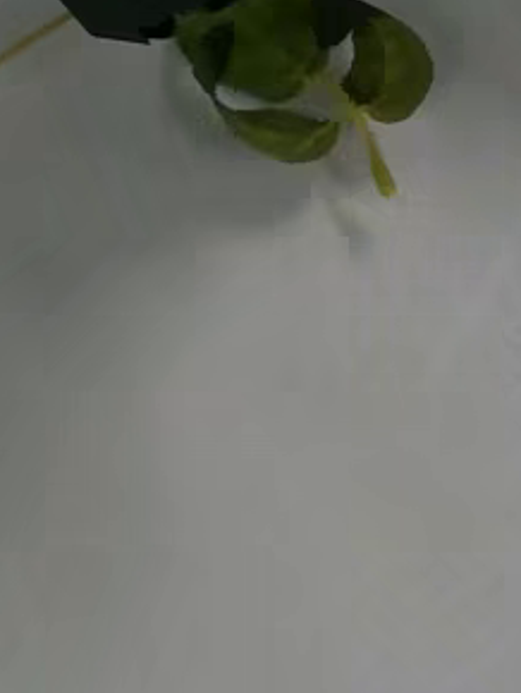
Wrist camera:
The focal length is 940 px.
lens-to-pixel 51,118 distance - 274 mm
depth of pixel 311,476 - 235 mm
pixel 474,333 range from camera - 246 mm
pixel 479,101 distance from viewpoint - 269 mm
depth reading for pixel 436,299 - 250 mm
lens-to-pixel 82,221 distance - 262 mm
